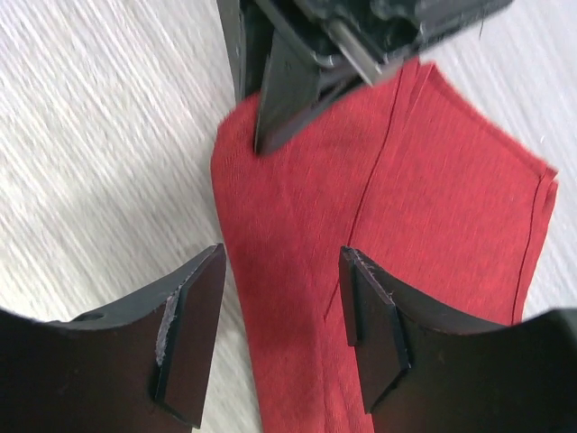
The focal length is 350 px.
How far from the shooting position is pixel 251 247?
0.180 metres

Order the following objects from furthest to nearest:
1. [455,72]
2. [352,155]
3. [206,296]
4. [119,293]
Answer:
[455,72] → [352,155] → [119,293] → [206,296]

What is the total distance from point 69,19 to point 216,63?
0.074 meters

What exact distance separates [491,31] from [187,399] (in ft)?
1.186

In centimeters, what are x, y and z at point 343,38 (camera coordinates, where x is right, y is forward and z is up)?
(1.4, 8.9, 4.5)

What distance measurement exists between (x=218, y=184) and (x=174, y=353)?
0.097 meters

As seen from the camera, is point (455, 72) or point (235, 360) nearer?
point (235, 360)

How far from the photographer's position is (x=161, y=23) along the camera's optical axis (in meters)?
0.192

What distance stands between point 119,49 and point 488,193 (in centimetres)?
27.3

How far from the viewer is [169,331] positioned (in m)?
0.084

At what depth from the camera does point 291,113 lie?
12.4 cm

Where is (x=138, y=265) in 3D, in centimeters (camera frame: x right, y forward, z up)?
(-7.4, 17.3, -2.4)

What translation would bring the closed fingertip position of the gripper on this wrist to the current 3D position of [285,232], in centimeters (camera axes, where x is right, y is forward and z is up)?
(0.0, 4.0, 0.9)

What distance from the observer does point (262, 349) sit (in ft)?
0.602

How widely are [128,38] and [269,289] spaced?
15.1cm

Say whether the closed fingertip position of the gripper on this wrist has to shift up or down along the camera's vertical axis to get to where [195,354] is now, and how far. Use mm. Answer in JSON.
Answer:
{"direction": "down", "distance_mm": 24}

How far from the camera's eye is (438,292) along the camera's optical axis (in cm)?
24.5

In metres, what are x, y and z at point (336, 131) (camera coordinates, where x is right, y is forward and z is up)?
(0.030, 0.224, 0.054)

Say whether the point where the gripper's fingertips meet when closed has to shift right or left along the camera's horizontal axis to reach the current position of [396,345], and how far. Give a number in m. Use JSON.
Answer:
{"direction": "right", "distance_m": 0.027}

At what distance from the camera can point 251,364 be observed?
185 mm

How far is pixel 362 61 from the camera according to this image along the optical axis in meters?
0.089

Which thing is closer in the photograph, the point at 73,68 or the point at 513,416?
the point at 513,416

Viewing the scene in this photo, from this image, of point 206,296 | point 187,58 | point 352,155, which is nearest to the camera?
point 206,296

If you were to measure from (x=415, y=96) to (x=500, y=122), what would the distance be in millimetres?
96

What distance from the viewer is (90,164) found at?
0.556 feet

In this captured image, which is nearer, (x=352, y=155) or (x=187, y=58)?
(x=187, y=58)

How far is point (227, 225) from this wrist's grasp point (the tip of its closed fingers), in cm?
4.1
